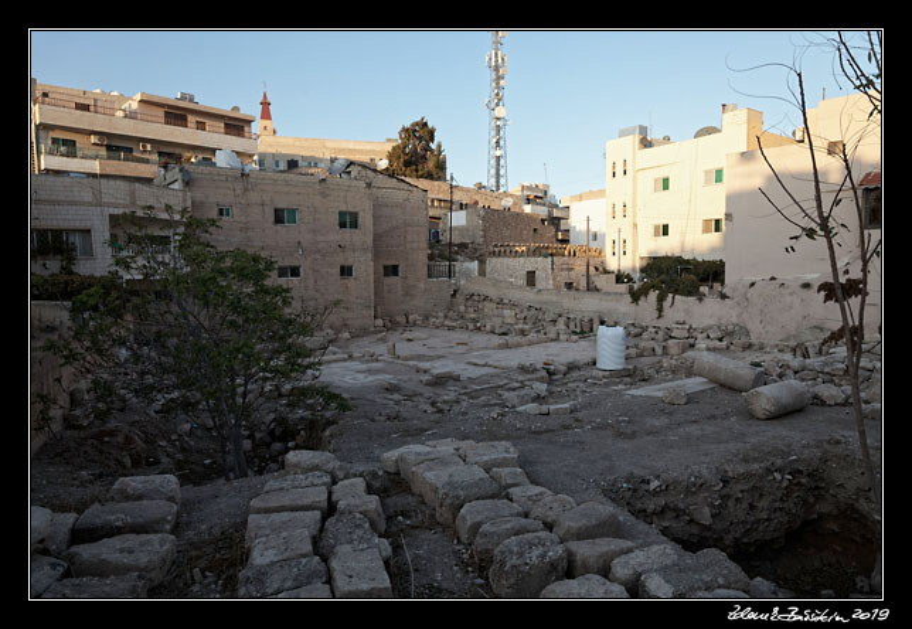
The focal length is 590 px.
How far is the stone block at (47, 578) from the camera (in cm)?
389.5
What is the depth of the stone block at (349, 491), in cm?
554.7
